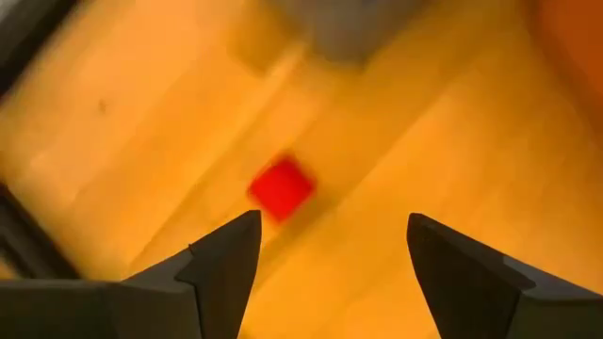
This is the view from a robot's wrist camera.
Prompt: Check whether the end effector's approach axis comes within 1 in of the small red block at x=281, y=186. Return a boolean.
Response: False

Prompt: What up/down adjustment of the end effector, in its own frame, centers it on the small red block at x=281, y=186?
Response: Down by 1.0 in

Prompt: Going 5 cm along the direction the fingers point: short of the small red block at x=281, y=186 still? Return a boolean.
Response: True

